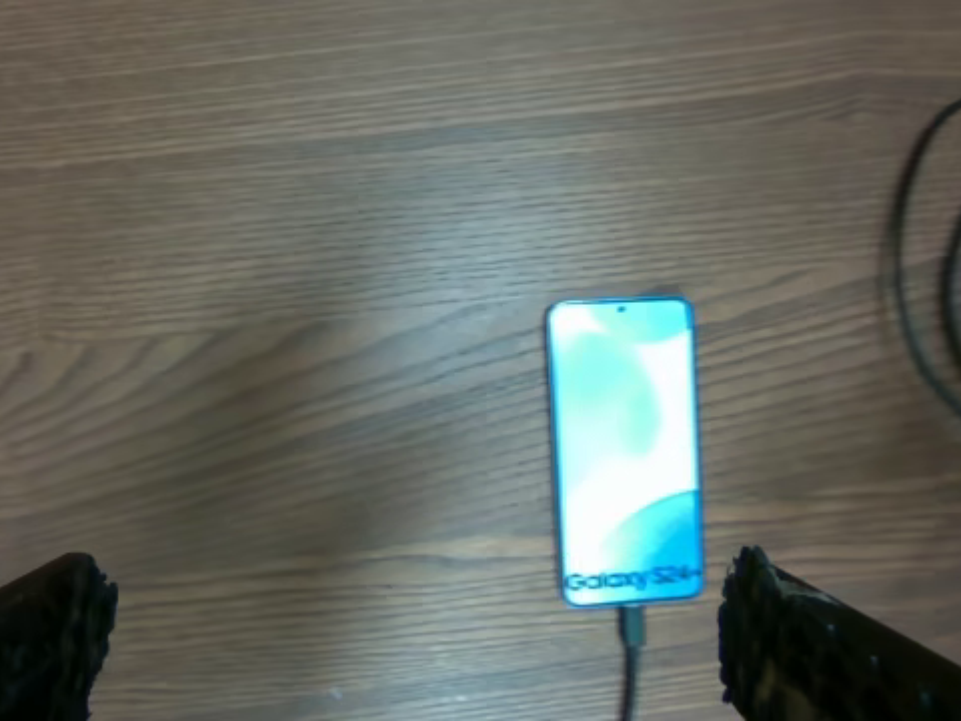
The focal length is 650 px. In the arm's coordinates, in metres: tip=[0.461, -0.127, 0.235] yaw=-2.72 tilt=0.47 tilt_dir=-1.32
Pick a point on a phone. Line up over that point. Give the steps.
Phone: at (619, 339)
Going straight down, the gripper lands at: (380, 432)
Gap right in the image ≈ 0.122 m
Gap up in the image ≈ 0.048 m
Image right, in the arm's axes = (cos(yaw), sin(yaw)) = (cos(-2.72), sin(-2.72)) = (-0.912, -0.409)
Image up, in the arm's axes = (-sin(yaw), cos(yaw)) = (0.409, -0.912)
Move = gap right × image right + gap up × image up = 0.122 × (-0.912, -0.409) + 0.048 × (0.409, -0.912) = (-0.092, -0.094) m
Goal = tip + move = (0.461, -0.127) + (-0.092, -0.094) = (0.369, -0.221) m
Distance to move = √((-0.092)² + (-0.094)²) = 0.132 m
Lined up before moving (within 0.02 m)? 0.132 ≥ 0.02, so no
